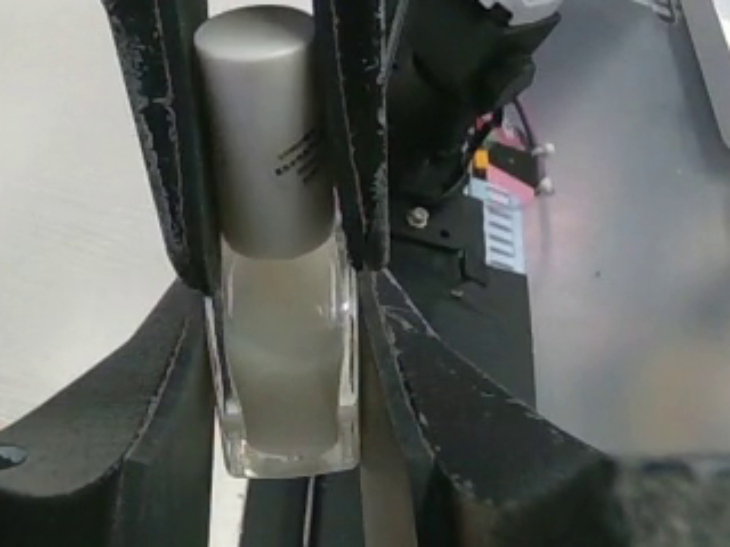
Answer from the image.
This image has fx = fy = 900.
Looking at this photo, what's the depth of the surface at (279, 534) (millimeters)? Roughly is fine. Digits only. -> 458
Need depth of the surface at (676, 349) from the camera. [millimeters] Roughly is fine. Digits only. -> 622
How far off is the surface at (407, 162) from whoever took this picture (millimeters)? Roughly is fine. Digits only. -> 596
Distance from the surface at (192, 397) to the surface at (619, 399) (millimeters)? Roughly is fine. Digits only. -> 516
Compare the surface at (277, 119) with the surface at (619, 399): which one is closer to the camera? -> surface at (277, 119)
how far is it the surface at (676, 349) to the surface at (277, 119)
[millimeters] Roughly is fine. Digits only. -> 563
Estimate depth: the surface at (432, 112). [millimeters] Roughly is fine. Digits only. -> 572
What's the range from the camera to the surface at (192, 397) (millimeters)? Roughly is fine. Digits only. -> 99
